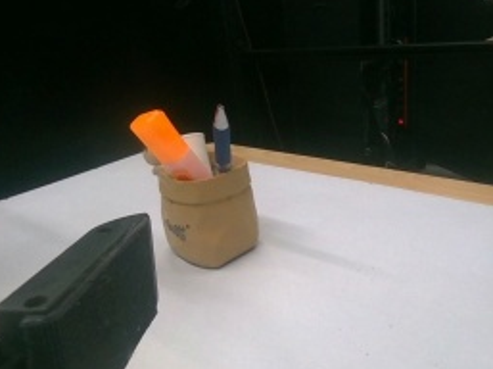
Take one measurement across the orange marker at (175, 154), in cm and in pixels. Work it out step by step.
True size ≈ 5.9 cm
Opposite edges: (142, 115), (197, 180)
Size in pixels = √((197 - 142)² + (180 - 115)²) = 85 px
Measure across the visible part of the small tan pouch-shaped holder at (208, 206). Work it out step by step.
True size ≈ 7.3 cm
Opposite edges: (164, 222), (253, 207)
Size in pixels = √((253 - 164)² + (222 - 207)²) = 90 px
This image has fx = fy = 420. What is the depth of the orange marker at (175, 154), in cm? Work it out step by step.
Distance = focal length · true size / size in pixels = 420 · 5.9 / 85 = 29.2 cm
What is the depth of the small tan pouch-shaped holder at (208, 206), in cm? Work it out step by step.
Distance = focal length · true size / size in pixels = 420 · 7.3 / 90 = 34.1 cm
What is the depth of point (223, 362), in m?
0.246
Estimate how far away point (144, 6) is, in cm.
130.4
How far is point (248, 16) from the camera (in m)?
1.482
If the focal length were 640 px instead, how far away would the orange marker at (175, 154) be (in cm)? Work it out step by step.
Distance = focal length · true size / size in pixels = 640 · 5.9 / 85 = 44.4 cm
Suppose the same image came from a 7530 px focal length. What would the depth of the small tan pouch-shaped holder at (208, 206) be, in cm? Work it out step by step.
Distance = focal length · true size / size in pixels = 7530 · 7.3 / 90 = 610.8 cm
